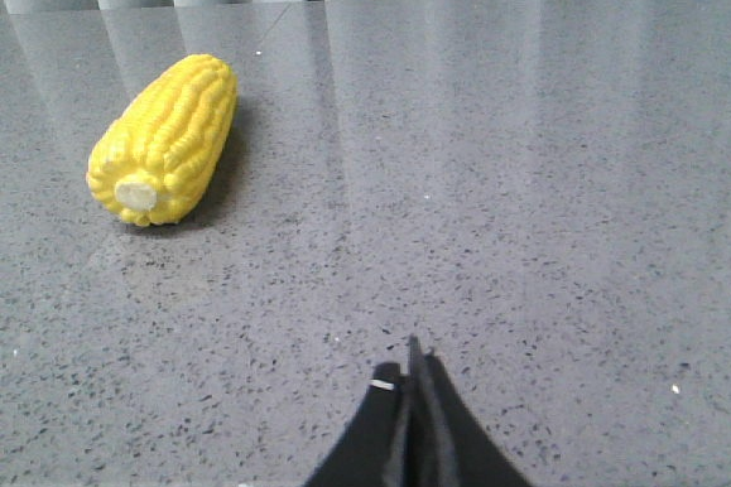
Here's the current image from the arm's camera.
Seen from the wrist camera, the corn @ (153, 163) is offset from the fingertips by 11.0 cm to the left.
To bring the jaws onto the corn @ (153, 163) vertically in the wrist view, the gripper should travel 0.7 cm up.
